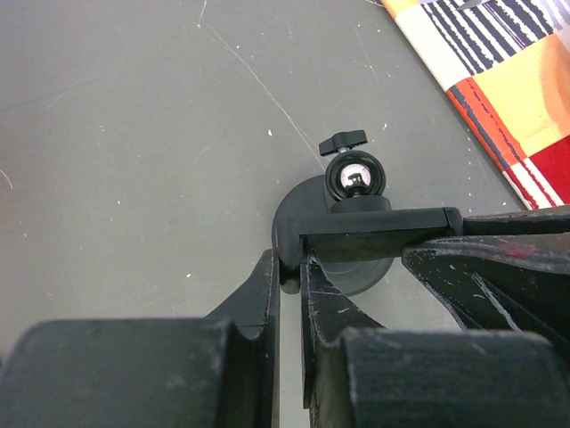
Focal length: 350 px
(1) Is the spot at pixel column 344, row 221 or is the spot at pixel column 474, row 190 the farther one from the camera?
Solution: spot at pixel column 474, row 190
(2) Quick one: depth of the spot at pixel column 73, row 126? (Unit: inches)
Solution: 14.8
(3) What's the extra depth of the spot at pixel column 93, row 162 beyond the spot at pixel column 549, row 209? (Unit: inches)
Solution: 10.0
(4) What's the camera depth reading for the spot at pixel column 240, row 128? (Unit: inches)
Solution: 13.9
(5) Is the separation between the spot at pixel column 337, row 55 and the camera under 30in? Reply YES or NO.
Solution: YES
(6) Give the 3D distance separating the spot at pixel column 73, row 126 and the spot at pixel column 93, row 162. (Unit: inches)
Solution: 2.0
